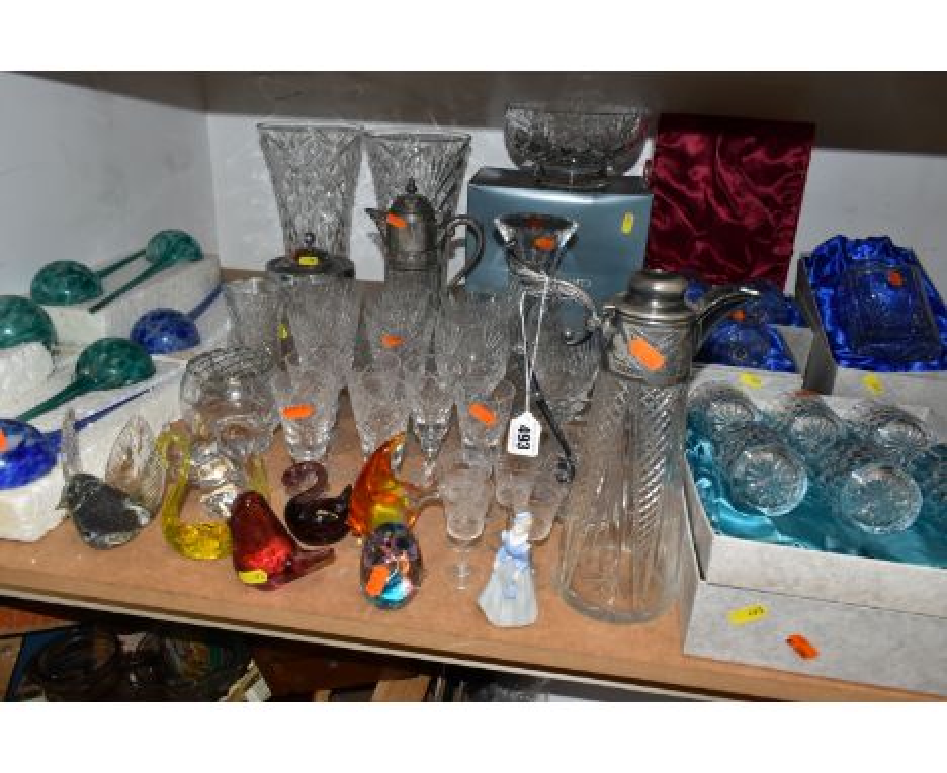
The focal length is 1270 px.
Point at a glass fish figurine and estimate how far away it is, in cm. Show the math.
Pixel: (96, 500)
Edge pixels: (63, 421), (124, 543)
Size in the image = √((124 − 63)² + (543 − 421)²) = 136 px
Actual size ≈ 11.7 cm
Depth = focal length × actual size ÷ size in the image = 1270 × 11.7 ÷ 136 = 109.3 cm
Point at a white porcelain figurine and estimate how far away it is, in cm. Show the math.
Pixel: (512, 579)
Edge pixels: (506, 626), (521, 512)
Size in the image = √((521 − 506)² + (626 − 512)²) = 115 px
Actual size ≈ 9.2 cm
Depth = focal length × actual size ÷ size in the image = 1270 × 9.2 ÷ 115 = 101.6 cm
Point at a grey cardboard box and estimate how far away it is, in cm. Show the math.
Pixel: (593, 235)
Edge pixels: (468, 213), (646, 239)
Size in the image = √((646 − 468)² + (239 − 213)²) = 180 px
Actual size ≈ 18.9 cm
Depth = focal length × actual size ÷ size in the image = 1270 × 18.9 ÷ 180 = 133.3 cm
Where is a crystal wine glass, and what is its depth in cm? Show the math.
Pixel: (464, 510)
Edge pixels: (462, 458), (462, 589)
Size in the image = 589 − 458 = 131 px
Actual size ≈ 11.5 cm
Depth = focal length × actual size ÷ size in the image = 1270 × 11.5 ÷ 131 = 111.5 cm
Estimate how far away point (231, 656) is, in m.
1.388
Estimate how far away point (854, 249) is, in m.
1.411
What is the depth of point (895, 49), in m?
1.051
